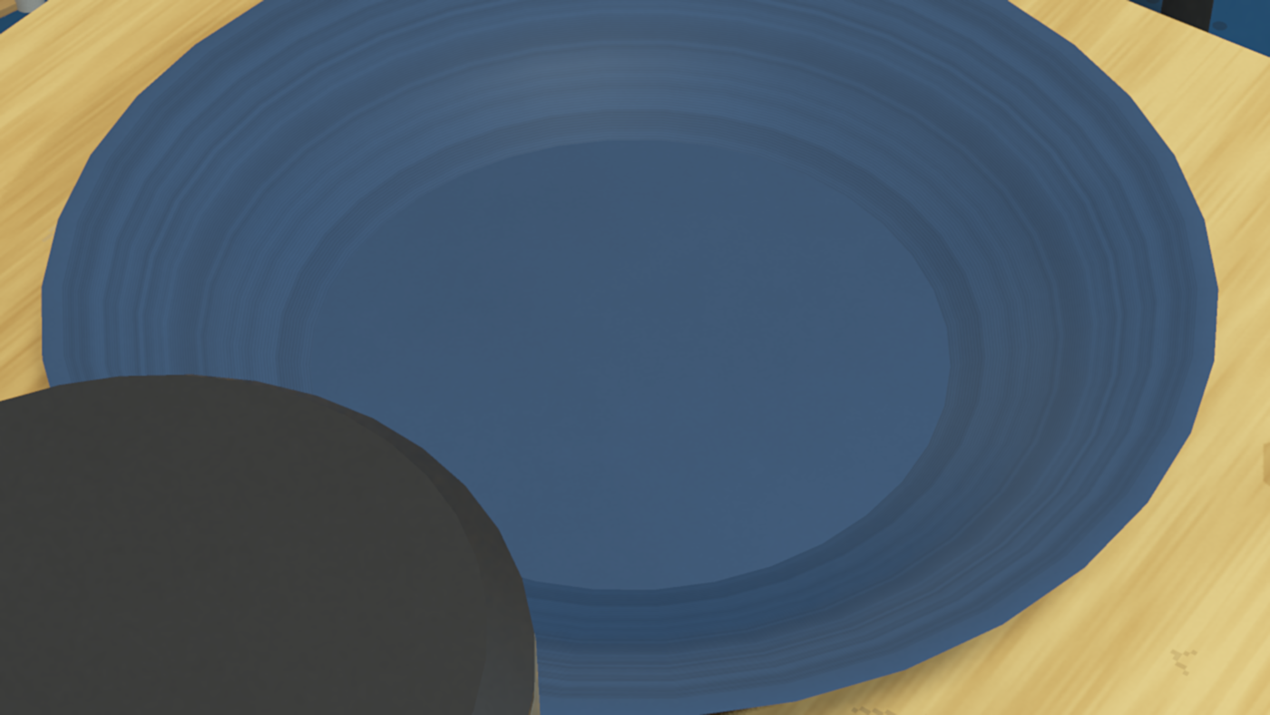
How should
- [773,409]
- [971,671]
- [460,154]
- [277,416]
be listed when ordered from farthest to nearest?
[460,154]
[773,409]
[971,671]
[277,416]

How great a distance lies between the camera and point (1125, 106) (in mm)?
424

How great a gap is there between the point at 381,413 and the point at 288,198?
1.79 inches

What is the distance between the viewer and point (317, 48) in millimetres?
444

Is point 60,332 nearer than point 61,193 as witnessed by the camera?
Yes

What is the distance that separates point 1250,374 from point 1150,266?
0.026 metres

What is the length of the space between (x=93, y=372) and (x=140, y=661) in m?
0.157

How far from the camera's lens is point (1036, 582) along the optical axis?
35.6cm

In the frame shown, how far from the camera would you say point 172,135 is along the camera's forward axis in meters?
0.427

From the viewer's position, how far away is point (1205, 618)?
0.382 m

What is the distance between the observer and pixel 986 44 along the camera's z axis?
44.0cm

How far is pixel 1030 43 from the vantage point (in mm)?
437

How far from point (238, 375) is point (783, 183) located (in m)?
0.095

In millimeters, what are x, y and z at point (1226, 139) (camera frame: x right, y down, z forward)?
(98, -36, 454)

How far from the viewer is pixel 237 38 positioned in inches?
17.30

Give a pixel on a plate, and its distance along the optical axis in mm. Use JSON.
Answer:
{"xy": [680, 305], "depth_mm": 422}

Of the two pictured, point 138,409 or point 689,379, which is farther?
point 689,379

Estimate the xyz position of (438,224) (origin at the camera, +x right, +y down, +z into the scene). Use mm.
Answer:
(-31, -21, 435)
